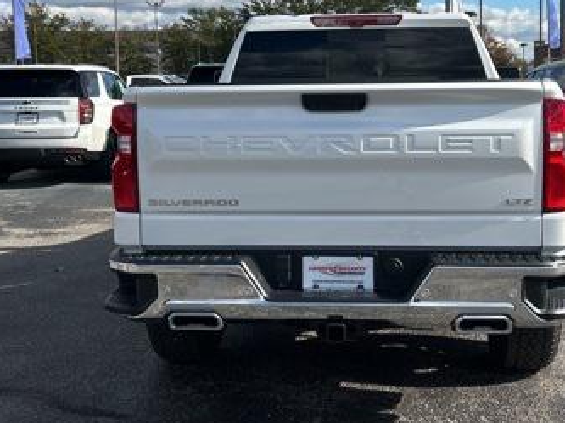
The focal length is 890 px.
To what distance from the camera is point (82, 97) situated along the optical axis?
1329 cm

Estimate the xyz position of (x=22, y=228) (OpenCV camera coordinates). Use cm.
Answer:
(-285, 18, 993)

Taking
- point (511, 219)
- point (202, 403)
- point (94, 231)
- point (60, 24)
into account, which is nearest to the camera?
point (511, 219)

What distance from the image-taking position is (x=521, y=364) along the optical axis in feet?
15.6

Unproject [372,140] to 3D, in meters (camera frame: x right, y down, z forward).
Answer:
(0.39, -0.31, 3.84)

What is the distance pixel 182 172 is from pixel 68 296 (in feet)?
10.2

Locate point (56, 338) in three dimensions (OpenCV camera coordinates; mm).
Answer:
(-1409, 789, 5704)

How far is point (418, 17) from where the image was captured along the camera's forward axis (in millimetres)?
5779

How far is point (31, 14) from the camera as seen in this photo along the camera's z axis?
72.9 metres

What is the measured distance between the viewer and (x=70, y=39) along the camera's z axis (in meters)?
77.4

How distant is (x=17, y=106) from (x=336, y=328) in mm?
10297

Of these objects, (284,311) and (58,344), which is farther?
(58,344)

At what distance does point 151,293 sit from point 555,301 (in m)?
1.80

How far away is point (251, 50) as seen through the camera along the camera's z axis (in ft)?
19.3

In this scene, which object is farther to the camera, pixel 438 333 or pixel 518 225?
pixel 438 333

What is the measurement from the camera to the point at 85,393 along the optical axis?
4717mm

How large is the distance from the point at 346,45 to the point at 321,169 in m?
2.21

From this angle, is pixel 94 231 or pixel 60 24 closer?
pixel 94 231

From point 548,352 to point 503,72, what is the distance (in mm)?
2880

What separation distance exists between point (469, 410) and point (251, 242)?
1386 millimetres

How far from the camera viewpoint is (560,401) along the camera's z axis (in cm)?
445

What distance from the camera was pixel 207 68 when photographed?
27.5 ft

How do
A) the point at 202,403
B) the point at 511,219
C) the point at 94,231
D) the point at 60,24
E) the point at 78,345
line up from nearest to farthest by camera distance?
1. the point at 511,219
2. the point at 202,403
3. the point at 78,345
4. the point at 94,231
5. the point at 60,24
